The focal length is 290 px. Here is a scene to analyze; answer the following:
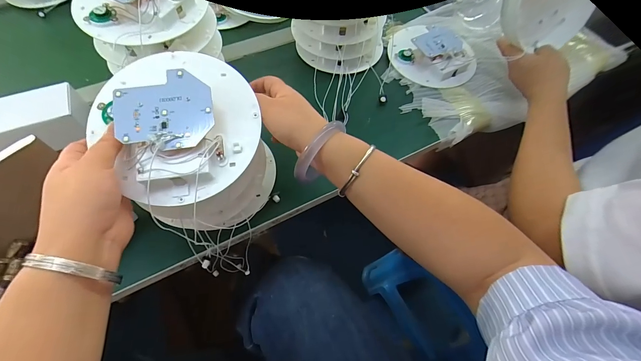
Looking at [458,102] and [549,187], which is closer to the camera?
[549,187]

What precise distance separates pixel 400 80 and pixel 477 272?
13.22 inches

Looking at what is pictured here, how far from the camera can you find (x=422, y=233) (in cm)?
25.1

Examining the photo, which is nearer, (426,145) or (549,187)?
(549,187)

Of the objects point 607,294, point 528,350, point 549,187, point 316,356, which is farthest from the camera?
point 316,356

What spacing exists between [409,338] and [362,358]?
1.851 feet

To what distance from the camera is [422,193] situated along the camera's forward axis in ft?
0.84

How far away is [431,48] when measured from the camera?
0.46 meters

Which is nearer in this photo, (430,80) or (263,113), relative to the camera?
(263,113)

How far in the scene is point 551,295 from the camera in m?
0.20

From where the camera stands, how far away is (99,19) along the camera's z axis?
326 millimetres

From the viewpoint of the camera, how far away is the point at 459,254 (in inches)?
9.25

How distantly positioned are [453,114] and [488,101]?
62 millimetres

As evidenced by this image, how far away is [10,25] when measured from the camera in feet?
1.78

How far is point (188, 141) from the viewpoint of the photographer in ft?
0.80

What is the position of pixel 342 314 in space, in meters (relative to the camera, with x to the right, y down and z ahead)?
(0.030, 0.177, 0.381)

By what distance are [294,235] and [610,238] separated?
0.97 metres

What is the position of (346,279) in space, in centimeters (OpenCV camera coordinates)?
(9.8, 36.5, 106.8)

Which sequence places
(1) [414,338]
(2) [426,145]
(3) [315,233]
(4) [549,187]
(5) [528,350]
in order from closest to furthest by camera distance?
(5) [528,350] → (4) [549,187] → (2) [426,145] → (1) [414,338] → (3) [315,233]

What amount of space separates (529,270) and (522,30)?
0.40 m

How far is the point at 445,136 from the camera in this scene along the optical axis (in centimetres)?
42.1

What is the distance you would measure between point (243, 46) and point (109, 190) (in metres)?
0.37

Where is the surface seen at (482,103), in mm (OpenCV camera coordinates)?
(249, -119, 446)
